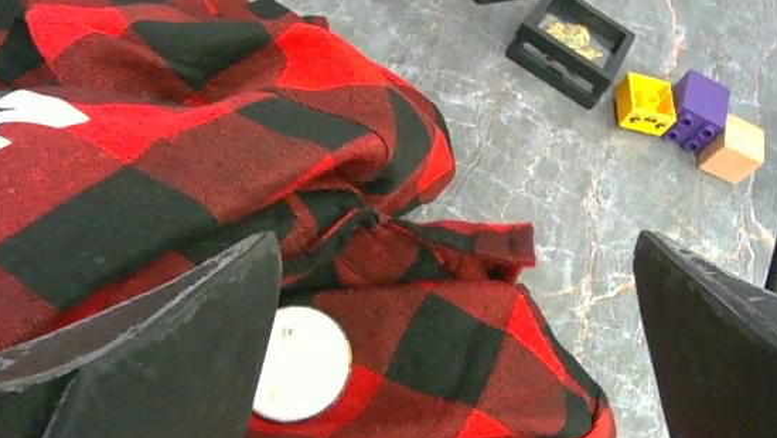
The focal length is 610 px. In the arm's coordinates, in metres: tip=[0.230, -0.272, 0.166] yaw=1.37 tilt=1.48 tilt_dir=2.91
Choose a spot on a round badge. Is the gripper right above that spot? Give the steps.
Round badge: pixel (307, 360)
Where the gripper would land: (388, 370)
Gap right in the image: about -0.031 m
Gap up in the image: about 0.002 m
Image right, in the arm's axes = (cos(yaw), sin(yaw)) = (cos(1.37), sin(1.37)) = (0.199, 0.980)
Image up, in the arm's axes = (-sin(yaw), cos(yaw)) = (-0.980, 0.199)
Move = gap right * image right + gap up * image up = -0.031 * (0.199, 0.980) + 0.002 * (-0.980, 0.199) = (-0.008, -0.030) m
Goal = tip + move = (0.230, -0.272) + (-0.008, -0.030) = (0.222, -0.302) m
Distance to move = sqrt((-0.008)^2 + (-0.030)^2) = 0.031 m
Lined up (within 0.02 m)? 0.031 >= 0.02, so no
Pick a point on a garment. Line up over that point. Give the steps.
Garment: pixel (198, 126)
Where the gripper would land: (388, 370)
Gap right in the image: about -0.071 m
Gap up in the image: about 0.044 m
Image right, in the arm's axes = (cos(yaw), sin(yaw)) = (cos(1.37), sin(1.37)) = (0.199, 0.980)
Image up, in the arm's axes = (-sin(yaw), cos(yaw)) = (-0.980, 0.199)
Move = gap right * image right + gap up * image up = -0.071 * (0.199, 0.980) + 0.044 * (-0.980, 0.199) = (-0.057, -0.061) m
Goal = tip + move = (0.230, -0.272) + (-0.057, -0.061) = (0.173, -0.333) m
Distance to move = sqrt((-0.057)^2 + (-0.061)^2) = 0.083 m
Lined up before the move (within 0.02 m)? 0.083 >= 0.02, so no
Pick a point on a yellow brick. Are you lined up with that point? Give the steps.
Yellow brick: pixel (644, 107)
Where the gripper would land: (388, 370)
Gap right in the image: about 0.162 m
Gap up in the image: about 0.188 m
Image right, in the arm's axes = (cos(yaw), sin(yaw)) = (cos(1.37), sin(1.37)) = (0.199, 0.980)
Image up, in the arm's axes = (-sin(yaw), cos(yaw)) = (-0.980, 0.199)
Move = gap right * image right + gap up * image up = 0.162 * (0.199, 0.980) + 0.188 * (-0.980, 0.199) = (-0.152, 0.196) m
Goal = tip + move = (0.230, -0.272) + (-0.152, 0.196) = (0.078, -0.076) m
Distance to move = sqrt((-0.152)^2 + 0.196^2) = 0.248 m
Lined up (within 0.02 m)? 0.248 >= 0.02, so no
